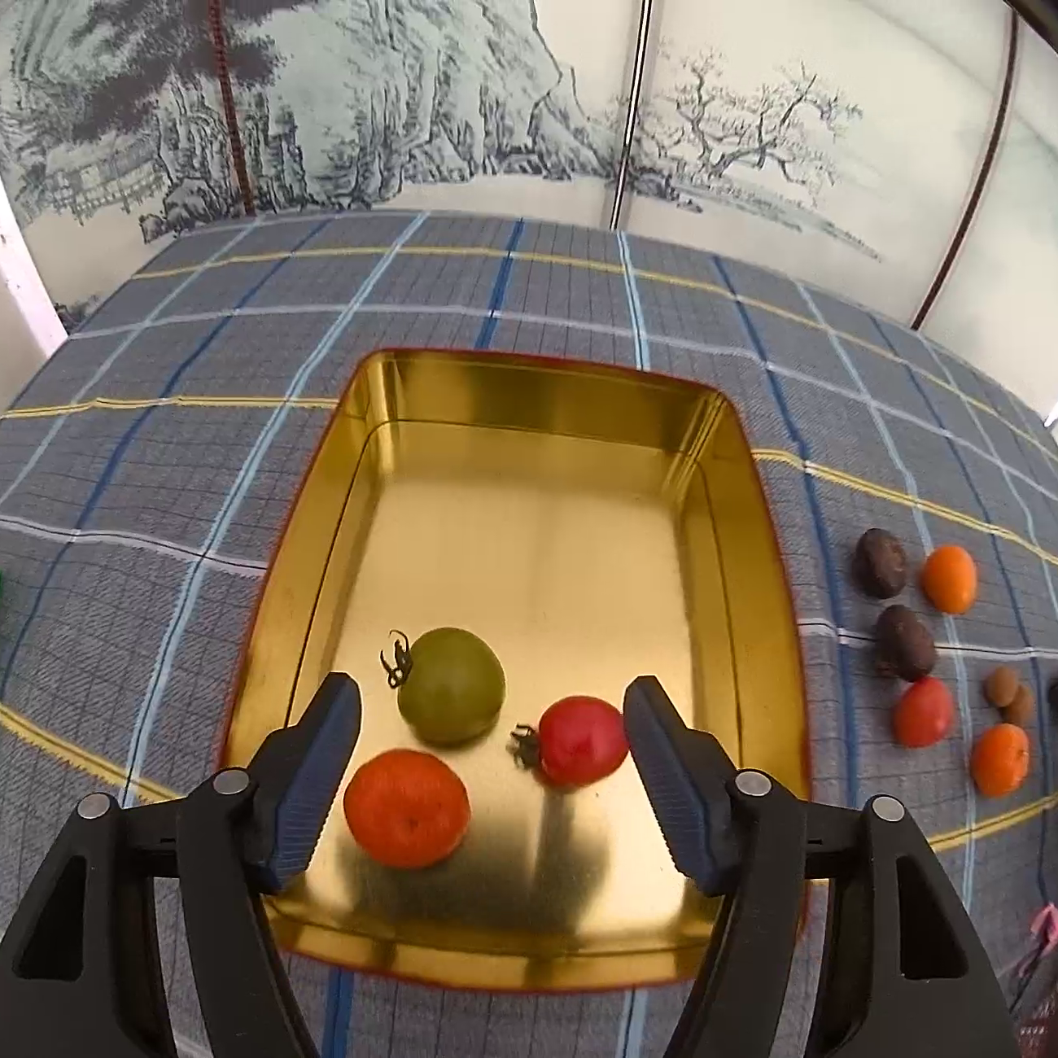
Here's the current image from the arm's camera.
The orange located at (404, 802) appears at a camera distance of 13.2 cm.
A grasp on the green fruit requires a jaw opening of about 3.5 cm.
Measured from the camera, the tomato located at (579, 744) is 14.8 cm away.
